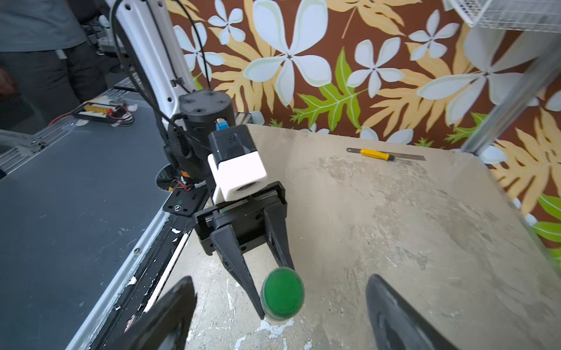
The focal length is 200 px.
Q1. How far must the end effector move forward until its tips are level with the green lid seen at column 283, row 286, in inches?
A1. 1.5 in

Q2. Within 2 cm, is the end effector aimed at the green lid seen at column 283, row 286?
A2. nope

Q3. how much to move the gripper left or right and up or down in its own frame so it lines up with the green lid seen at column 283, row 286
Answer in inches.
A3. 0.1 in to the right, 2.1 in down

